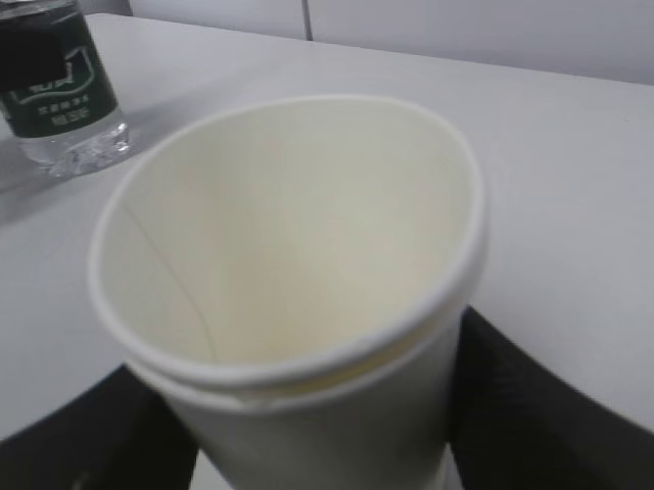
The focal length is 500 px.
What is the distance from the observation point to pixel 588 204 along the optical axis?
218mm

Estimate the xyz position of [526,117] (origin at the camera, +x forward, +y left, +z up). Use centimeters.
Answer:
(29.0, -11.4, 6.3)

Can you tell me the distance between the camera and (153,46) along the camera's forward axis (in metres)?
0.545

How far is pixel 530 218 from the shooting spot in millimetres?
215

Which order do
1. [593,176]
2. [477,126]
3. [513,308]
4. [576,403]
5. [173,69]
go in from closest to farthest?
[576,403]
[513,308]
[593,176]
[477,126]
[173,69]

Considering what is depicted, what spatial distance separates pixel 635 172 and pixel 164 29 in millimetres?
549

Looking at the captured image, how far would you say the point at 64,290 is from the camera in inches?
8.63

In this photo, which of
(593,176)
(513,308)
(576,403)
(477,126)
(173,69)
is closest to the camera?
(576,403)

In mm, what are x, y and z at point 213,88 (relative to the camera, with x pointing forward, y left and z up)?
(410, 95, 113)

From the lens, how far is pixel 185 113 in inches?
14.61

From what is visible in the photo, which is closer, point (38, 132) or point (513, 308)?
point (513, 308)

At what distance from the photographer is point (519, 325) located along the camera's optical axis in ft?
0.556

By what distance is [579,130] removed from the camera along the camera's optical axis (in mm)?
271

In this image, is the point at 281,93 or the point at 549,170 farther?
the point at 281,93

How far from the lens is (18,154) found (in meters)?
0.352

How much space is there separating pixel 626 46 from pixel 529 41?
62 mm

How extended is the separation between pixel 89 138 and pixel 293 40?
0.249 metres

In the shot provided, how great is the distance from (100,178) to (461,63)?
26.4cm

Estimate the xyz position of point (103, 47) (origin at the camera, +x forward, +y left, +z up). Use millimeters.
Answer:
(574, 256, 204)

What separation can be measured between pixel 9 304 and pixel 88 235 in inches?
1.95

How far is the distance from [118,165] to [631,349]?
286 millimetres

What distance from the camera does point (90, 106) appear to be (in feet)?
0.987

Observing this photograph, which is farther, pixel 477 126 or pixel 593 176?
pixel 477 126
